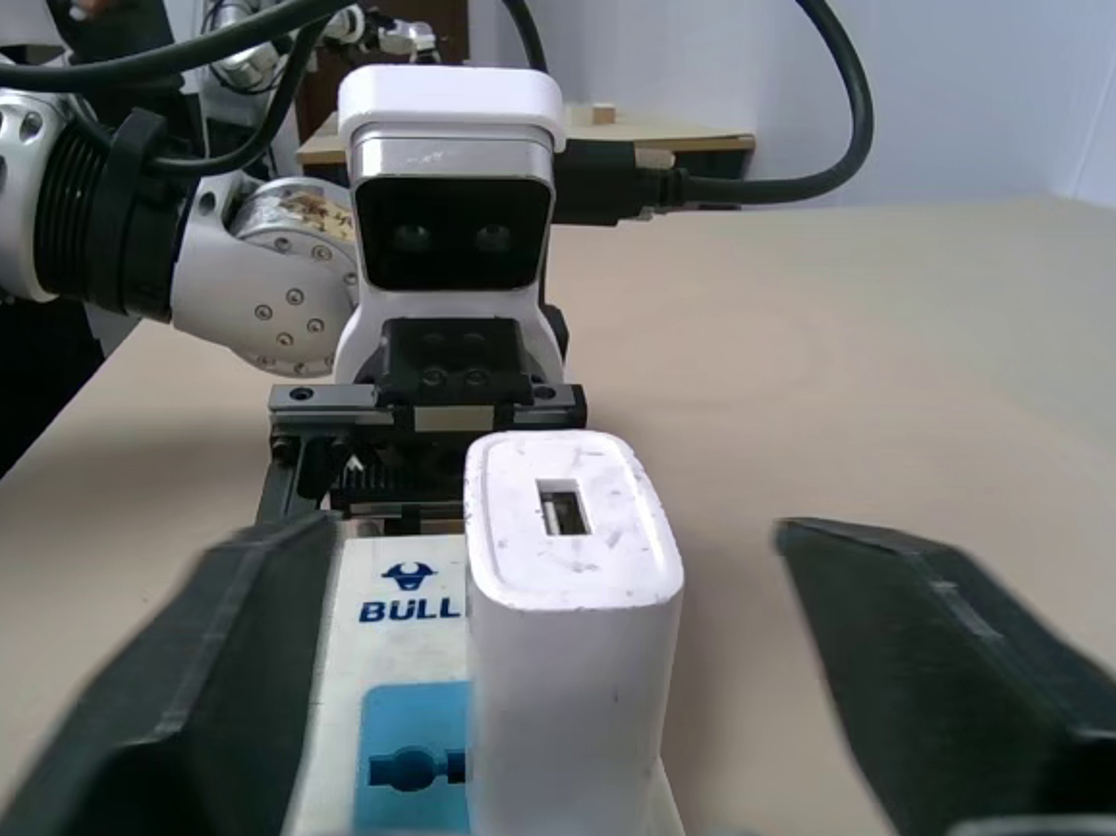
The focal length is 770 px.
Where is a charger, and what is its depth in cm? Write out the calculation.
Pixel: (572, 582)
Endpoints: (470, 663), (673, 660)
Apparent size = sqrt((673 - 470)**2 + (663 - 660)**2) = 203 px
Real size ~ 2.4 cm
Distance from the camera = focal length * real size / apparent size = 770 * 2.4 / 203 = 9.1 cm
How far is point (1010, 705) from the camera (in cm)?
6.2
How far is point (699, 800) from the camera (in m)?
0.158
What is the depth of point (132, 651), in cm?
6.3
